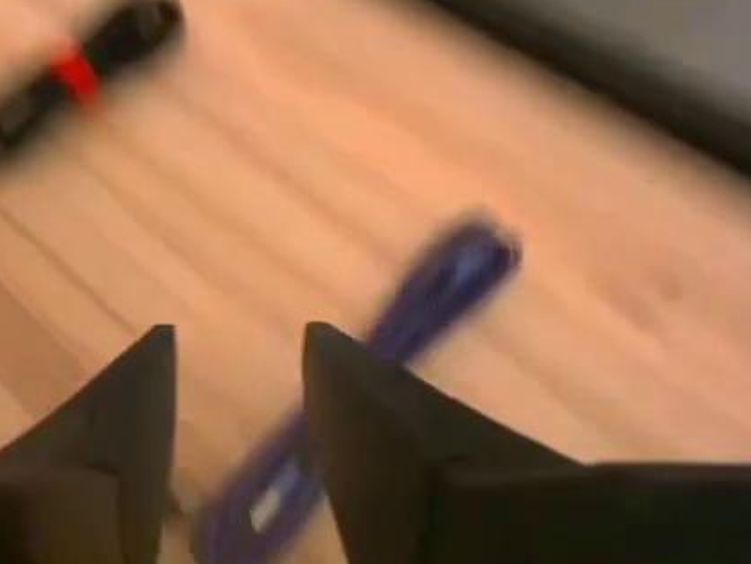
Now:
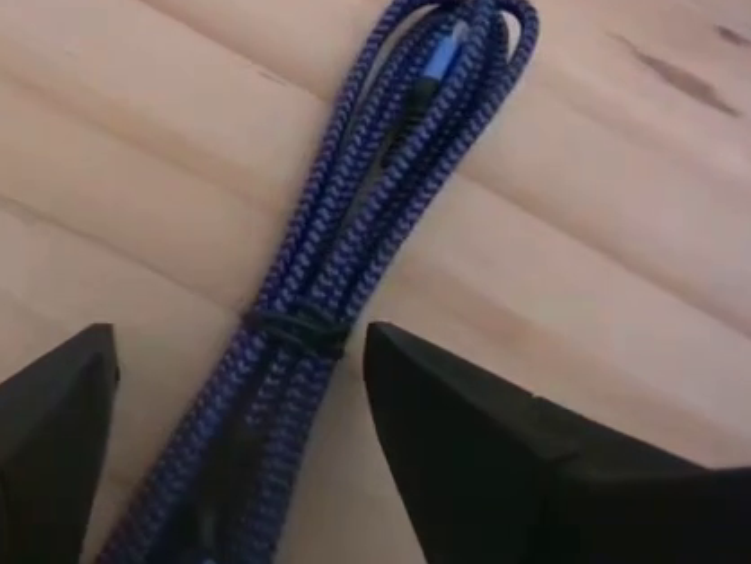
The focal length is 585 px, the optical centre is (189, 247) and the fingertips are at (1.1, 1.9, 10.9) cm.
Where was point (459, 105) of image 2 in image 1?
[466, 289]
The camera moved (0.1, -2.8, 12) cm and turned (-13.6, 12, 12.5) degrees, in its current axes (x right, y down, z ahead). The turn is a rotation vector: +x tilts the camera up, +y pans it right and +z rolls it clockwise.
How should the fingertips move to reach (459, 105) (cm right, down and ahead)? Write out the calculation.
Match in image 1: (466, 289)
Lens distortion: small
Corrected for the turn = (466, 289) rotated by (13.6, -12, -12.5) degrees = (320, 106)
Shift in x = 320 - 459 = -139 px
Pixels from centre = 320 - 189 = 131 px
Depth = (focal length · move right - pixels from centre · move ahead) / shift = (585 · 0.1 - 131 · 12) / (-139) = (58.5 - 1572) / (-139) = -1513.5 / (-139) = 10.9 cm
Right of the camera = (x - centre x) · depth / focal length = (459 - 189) · 10.9 / 585 = 5.0 cm
Down from the camera = (y - centre y) · depth / focal length = (105 - 247) · 10.9 / 585 = -2.6 cm
From the fingertips = (right, down, depth) - fingertips = (5.0, -2.6, 10.9) - (1.1, 1.9, 10.9) = (3.9, -4.5, 0.0) cm
Between the fingers? no
